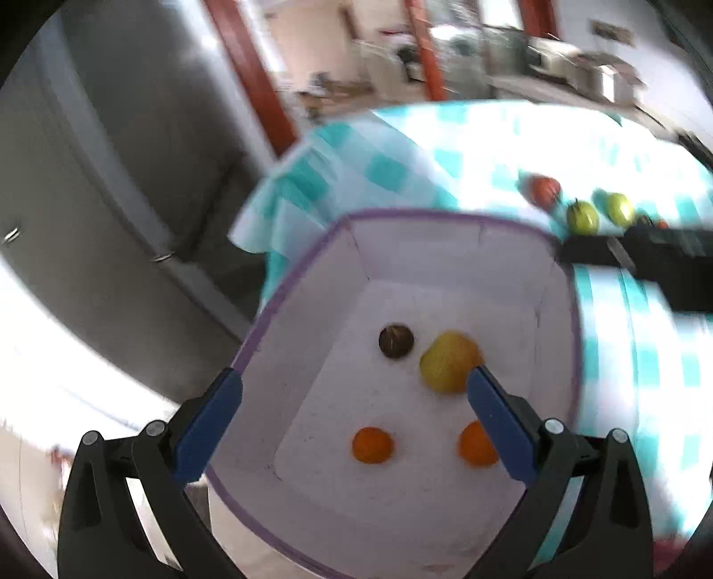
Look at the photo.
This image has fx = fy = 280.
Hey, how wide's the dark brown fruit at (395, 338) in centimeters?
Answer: 4.0
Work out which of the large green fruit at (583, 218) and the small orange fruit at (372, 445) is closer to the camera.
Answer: small orange fruit
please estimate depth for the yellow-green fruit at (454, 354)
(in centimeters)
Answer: 23.9
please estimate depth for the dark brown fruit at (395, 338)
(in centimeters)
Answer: 30.2
